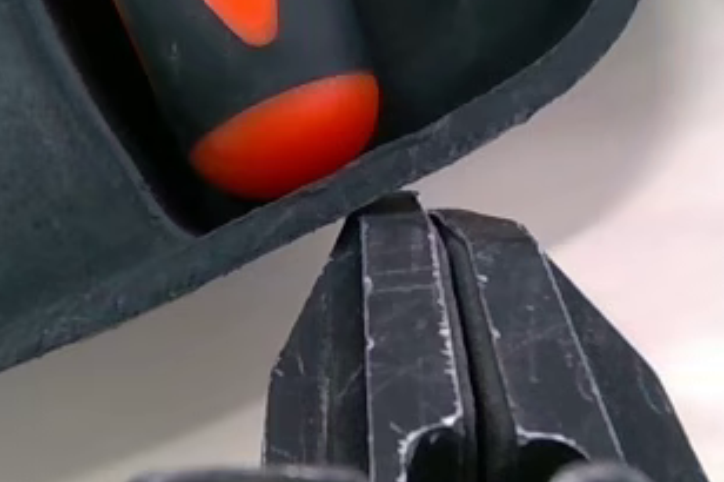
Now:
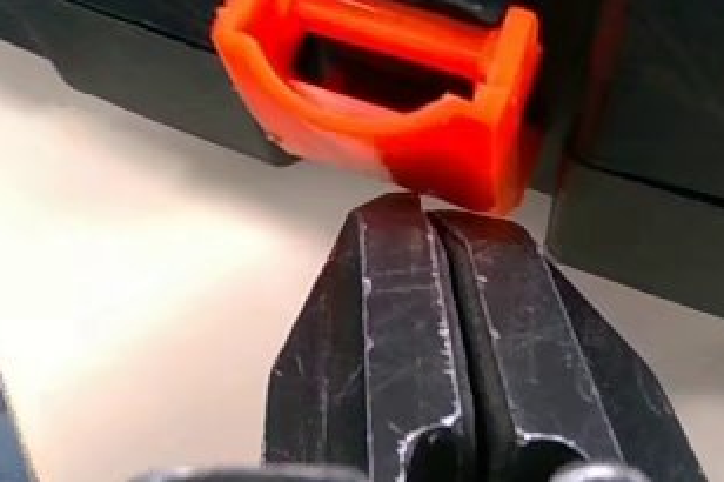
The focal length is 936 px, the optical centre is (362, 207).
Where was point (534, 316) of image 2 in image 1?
on the gripper
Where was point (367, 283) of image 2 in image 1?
on the gripper
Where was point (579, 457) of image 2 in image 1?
on the gripper
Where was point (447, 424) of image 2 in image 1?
on the gripper
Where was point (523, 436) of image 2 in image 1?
on the gripper
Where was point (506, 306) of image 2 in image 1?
on the gripper
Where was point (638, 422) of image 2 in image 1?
on the gripper
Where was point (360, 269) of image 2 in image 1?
on the gripper
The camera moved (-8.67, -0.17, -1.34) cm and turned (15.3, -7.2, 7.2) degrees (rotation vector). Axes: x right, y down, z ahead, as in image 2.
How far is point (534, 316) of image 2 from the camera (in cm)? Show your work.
Match in image 1: it moves with the camera, so can't triangulate
Depth ≈ 7.3 cm
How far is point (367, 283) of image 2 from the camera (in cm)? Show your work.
Match in image 1: it moves with the camera, so can't triangulate
Depth ≈ 7.7 cm
